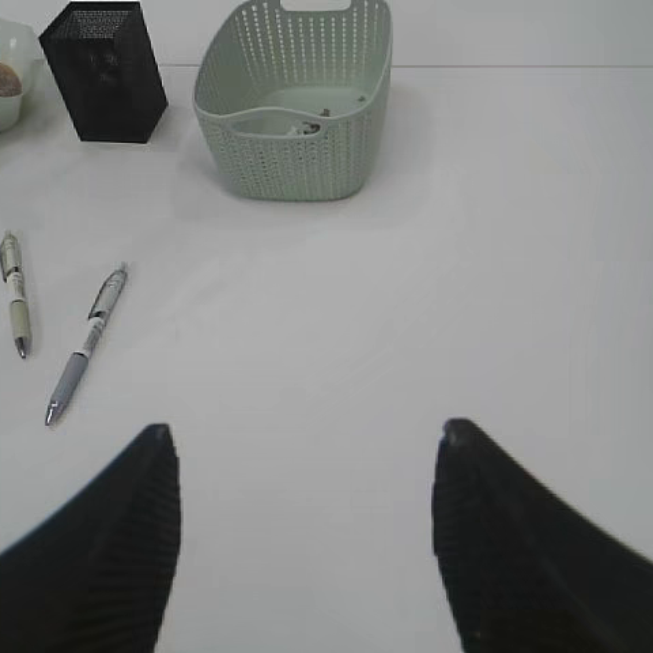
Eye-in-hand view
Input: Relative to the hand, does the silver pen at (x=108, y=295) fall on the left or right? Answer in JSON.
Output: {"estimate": "left"}
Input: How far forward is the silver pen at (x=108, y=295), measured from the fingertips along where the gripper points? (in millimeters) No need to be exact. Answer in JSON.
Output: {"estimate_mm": 373}
